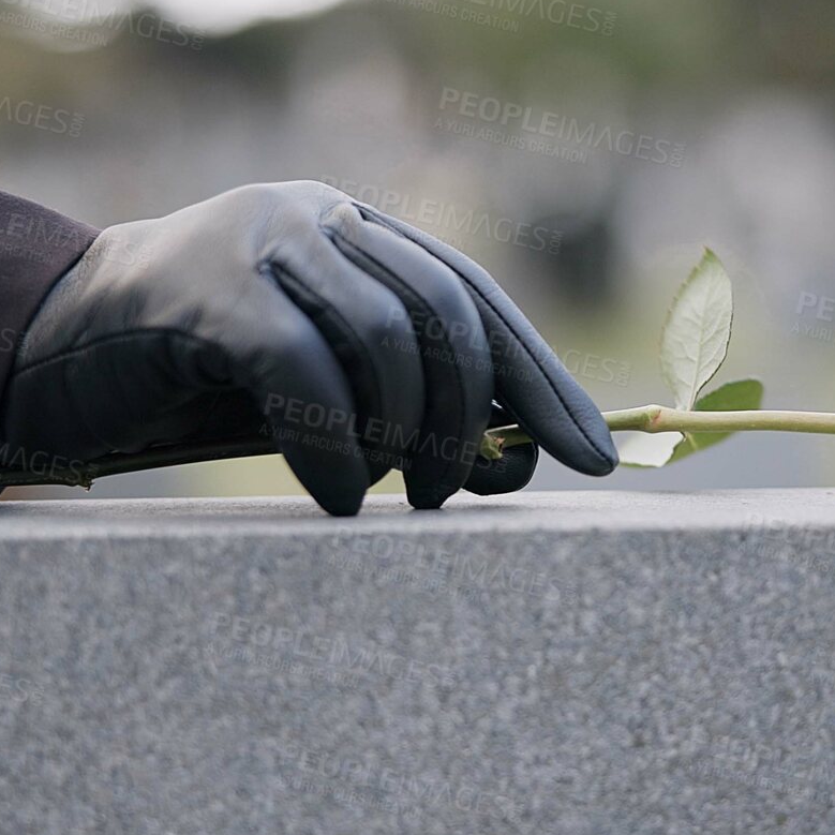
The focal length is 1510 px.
The rose stem near x=494, y=442 appears at a camera distance of 42.1 centimetres.
From the viewpoint of this photo, the black leather glove near x=296, y=349 is 34.7 centimetres away.
